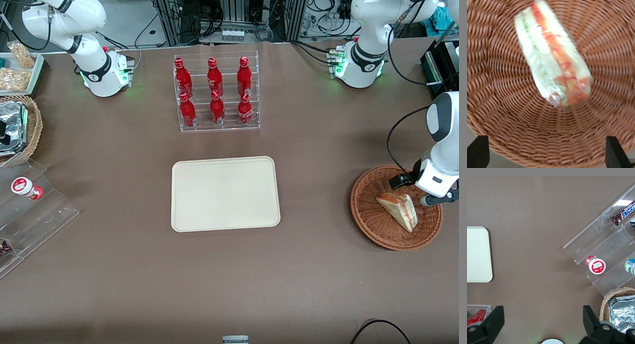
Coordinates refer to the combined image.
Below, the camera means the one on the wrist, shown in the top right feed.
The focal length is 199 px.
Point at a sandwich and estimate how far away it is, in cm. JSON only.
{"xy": [552, 60], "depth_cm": 22.0}
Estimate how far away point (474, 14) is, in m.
0.249
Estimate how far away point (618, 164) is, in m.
0.113
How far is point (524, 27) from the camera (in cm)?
23.6
